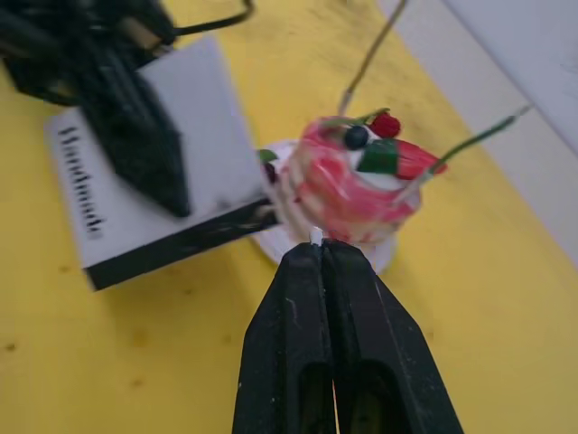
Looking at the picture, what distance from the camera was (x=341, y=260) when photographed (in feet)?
0.264

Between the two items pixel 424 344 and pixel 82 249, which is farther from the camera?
pixel 82 249

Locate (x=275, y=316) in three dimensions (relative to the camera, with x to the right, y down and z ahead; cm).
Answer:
(-0.3, 2.0, 6.9)

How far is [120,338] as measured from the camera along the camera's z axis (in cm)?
17.4

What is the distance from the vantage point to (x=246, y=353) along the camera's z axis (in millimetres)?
63

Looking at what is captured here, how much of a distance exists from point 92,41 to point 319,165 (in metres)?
0.119

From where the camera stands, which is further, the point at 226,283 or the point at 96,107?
the point at 226,283

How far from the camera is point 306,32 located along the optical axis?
39.6 centimetres

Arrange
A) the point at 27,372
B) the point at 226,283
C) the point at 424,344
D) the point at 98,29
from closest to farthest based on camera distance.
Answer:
the point at 424,344 → the point at 98,29 → the point at 27,372 → the point at 226,283

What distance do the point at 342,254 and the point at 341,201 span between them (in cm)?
11.6

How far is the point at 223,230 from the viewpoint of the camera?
5.22 inches

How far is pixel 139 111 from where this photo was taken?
12.8 cm

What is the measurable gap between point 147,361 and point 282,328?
0.459ft

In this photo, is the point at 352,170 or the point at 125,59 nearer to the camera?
the point at 125,59

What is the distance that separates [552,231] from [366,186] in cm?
33.8

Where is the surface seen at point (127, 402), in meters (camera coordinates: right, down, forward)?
(-0.077, 0.087, 0.163)

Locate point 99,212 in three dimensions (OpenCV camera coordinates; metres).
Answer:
(-0.077, -0.002, 0.139)

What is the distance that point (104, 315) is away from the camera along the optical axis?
0.579ft

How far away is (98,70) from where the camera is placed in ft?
0.420

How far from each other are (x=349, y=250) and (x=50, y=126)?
13.7 cm

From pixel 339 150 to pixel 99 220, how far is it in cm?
12.6

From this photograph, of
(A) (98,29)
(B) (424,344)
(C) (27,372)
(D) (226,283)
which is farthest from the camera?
(D) (226,283)

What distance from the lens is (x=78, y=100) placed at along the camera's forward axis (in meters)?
0.132
